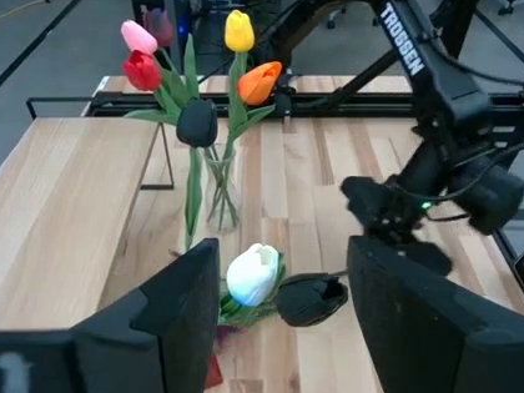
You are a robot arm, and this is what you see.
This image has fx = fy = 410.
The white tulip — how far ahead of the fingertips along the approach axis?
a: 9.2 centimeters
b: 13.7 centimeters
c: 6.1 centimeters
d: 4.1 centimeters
b: 13.7 centimeters
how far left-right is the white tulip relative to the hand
0.9 centimeters to the left
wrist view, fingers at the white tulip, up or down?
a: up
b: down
b: down
